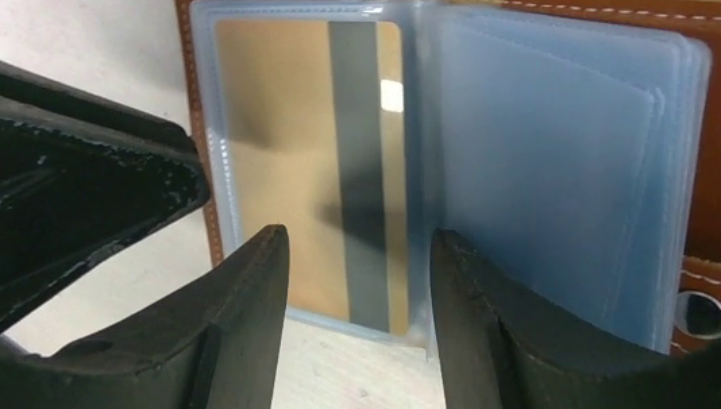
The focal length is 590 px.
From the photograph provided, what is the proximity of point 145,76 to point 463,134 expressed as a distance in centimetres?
12.0

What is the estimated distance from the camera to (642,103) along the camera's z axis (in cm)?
9.8

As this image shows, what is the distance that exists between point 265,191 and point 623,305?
99 mm

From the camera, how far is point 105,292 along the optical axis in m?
0.27

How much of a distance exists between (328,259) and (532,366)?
0.11 meters

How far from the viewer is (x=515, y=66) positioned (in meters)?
0.11

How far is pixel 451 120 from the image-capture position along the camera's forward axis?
0.13 metres

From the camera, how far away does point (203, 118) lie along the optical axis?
175 mm

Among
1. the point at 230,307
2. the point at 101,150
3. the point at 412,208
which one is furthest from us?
the point at 412,208

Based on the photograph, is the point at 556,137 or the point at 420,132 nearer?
the point at 556,137

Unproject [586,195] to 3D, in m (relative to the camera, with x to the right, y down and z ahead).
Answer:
(0.043, -0.002, 0.111)

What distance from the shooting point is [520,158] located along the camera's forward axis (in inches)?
4.73

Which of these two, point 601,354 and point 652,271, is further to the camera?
point 652,271

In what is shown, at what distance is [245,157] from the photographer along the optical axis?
16.8 centimetres

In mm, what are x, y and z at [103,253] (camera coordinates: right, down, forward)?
(-57, 11, 132)

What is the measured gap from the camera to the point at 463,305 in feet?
0.33

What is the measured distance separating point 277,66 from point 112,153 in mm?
46

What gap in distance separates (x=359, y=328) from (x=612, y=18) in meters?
0.11

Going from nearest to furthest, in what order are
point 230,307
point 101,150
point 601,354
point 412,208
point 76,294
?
point 601,354
point 230,307
point 101,150
point 412,208
point 76,294

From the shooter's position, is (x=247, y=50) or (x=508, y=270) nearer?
(x=508, y=270)

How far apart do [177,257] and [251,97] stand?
0.10 m

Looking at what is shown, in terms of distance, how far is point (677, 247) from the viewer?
104 millimetres

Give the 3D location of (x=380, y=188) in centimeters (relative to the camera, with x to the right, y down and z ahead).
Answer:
(0.5, -0.4, 14.7)
